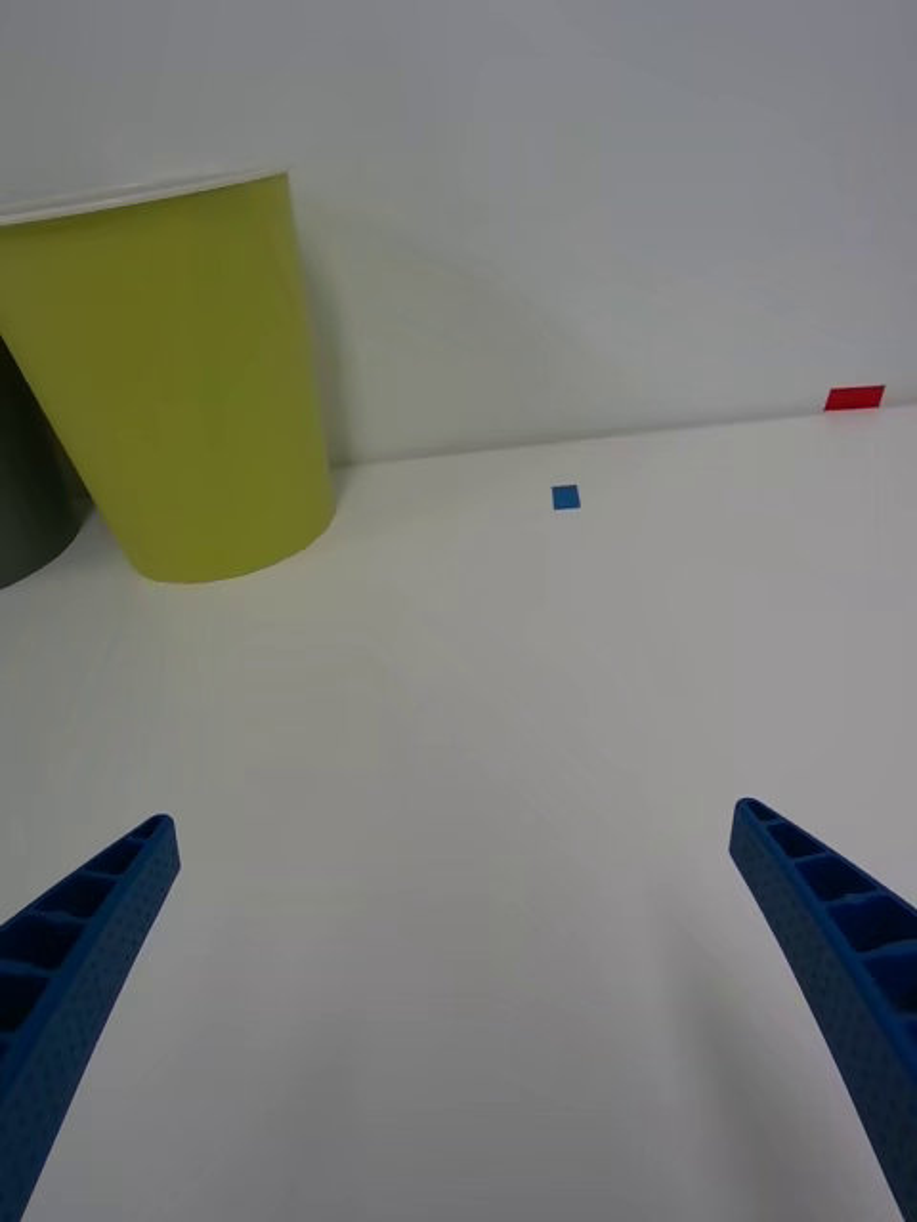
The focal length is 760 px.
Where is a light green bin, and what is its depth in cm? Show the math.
Location: (180, 384)
Opposite edges: (134, 203), (200, 581)
Apparent span = sqrt((200 - 134)^2 + (581 - 203)^2) = 384 px
True span: about 22.9 cm
Depth = focal length * true span / apparent span = 760 * 22.9 / 384 = 45.3 cm
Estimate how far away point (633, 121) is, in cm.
50.5
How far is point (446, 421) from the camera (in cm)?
62.7
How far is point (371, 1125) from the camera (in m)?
0.221
